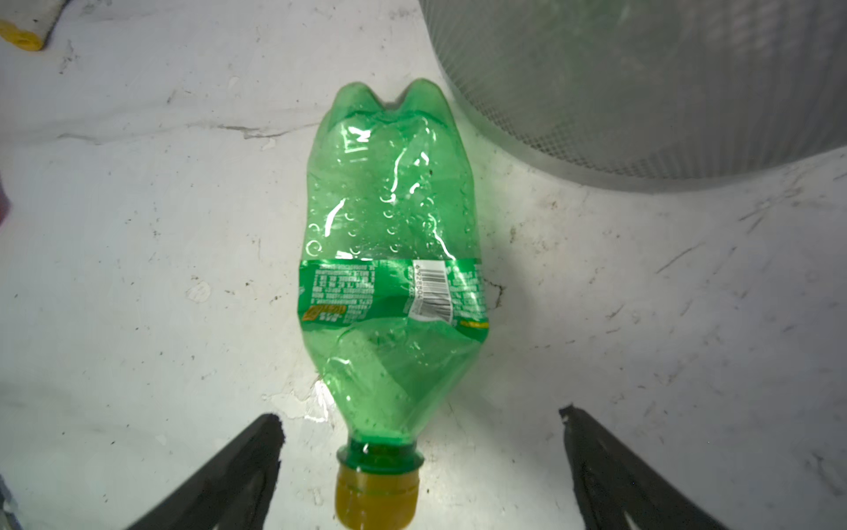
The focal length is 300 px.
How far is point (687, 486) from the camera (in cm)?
11.5
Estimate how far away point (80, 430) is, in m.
0.184
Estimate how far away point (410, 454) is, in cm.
10.5
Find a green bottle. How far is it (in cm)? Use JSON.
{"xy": [392, 299], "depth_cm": 12.4}
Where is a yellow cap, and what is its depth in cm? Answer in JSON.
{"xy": [375, 499], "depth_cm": 9.6}
